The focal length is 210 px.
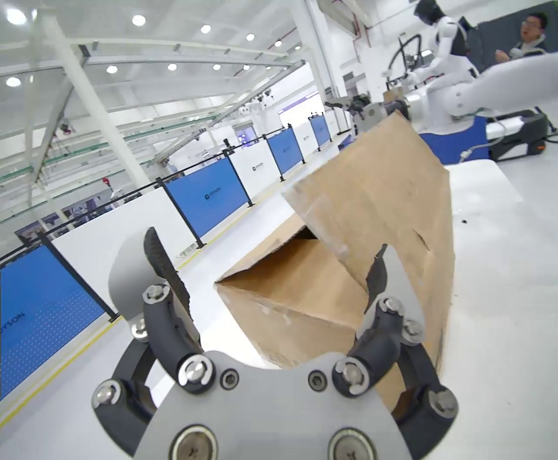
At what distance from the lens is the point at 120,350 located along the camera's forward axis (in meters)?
1.738

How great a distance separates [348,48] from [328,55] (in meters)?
4.256

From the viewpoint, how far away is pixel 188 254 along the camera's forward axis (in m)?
3.142

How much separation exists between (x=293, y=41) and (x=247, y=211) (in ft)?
31.436

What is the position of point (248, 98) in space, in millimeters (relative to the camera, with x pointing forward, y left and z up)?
(7950, 874, 5300)

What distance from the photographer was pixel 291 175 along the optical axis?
16.141 ft

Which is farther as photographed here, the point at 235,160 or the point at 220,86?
the point at 220,86

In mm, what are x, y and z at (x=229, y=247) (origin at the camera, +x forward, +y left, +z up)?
(2718, 546, -154)

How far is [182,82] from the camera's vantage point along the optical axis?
7.587 m

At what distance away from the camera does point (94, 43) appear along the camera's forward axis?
2.987 metres

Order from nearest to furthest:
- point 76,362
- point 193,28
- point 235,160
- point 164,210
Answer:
point 76,362, point 164,210, point 235,160, point 193,28

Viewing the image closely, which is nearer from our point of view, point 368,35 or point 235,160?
point 235,160

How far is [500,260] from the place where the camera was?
1.082 feet

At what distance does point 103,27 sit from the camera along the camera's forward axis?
153.11 inches

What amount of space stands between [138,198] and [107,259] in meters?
0.811

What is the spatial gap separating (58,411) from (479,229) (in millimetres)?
2582

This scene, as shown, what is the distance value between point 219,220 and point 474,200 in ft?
10.549

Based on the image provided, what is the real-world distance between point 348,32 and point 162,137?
36.121 feet

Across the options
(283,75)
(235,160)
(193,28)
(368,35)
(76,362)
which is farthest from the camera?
(368,35)

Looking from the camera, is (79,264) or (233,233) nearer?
(79,264)

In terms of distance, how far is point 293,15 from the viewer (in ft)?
24.708

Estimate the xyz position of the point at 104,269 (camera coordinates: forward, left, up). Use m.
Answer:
(2.311, 1.905, -0.388)

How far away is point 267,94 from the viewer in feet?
26.362
